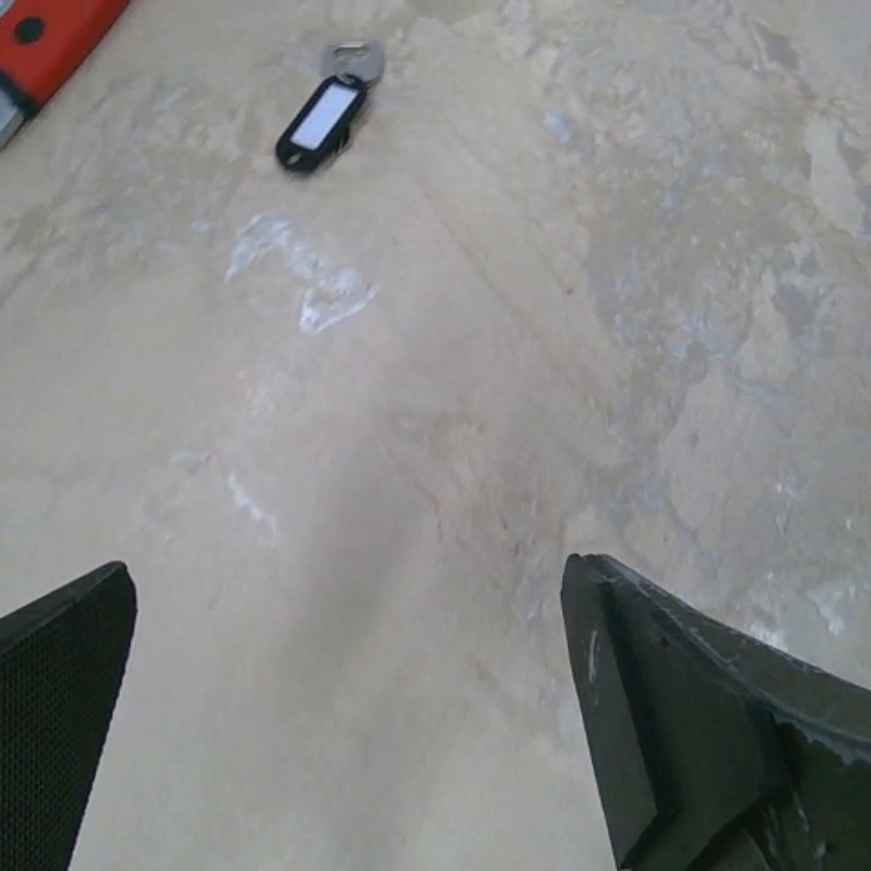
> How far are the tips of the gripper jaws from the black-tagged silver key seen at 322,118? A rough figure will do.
216 mm
